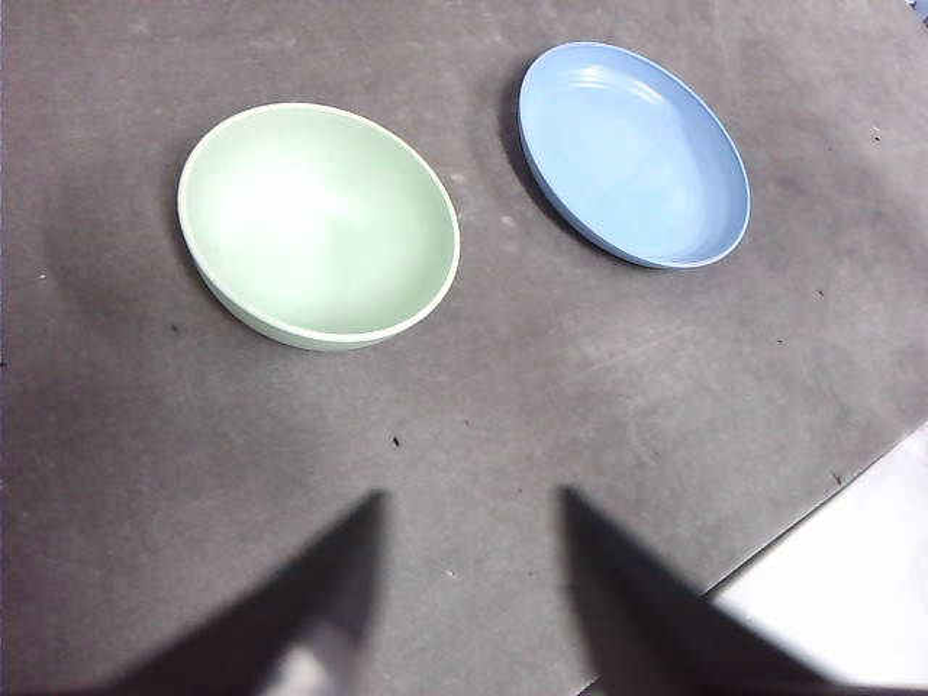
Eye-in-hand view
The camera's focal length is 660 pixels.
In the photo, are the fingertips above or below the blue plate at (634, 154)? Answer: Below
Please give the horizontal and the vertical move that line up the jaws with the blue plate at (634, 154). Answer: Right: 12.3 centimetres and up: 3.3 centimetres
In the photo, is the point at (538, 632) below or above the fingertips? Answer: Below
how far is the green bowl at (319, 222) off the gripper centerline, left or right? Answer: Left: 8.9 centimetres
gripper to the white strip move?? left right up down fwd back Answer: Right: 24.8 centimetres, down: 22.4 centimetres and forward: 24.7 centimetres
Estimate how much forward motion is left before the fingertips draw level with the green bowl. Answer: 27.1 centimetres
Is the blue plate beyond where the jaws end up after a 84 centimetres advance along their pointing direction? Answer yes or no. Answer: No
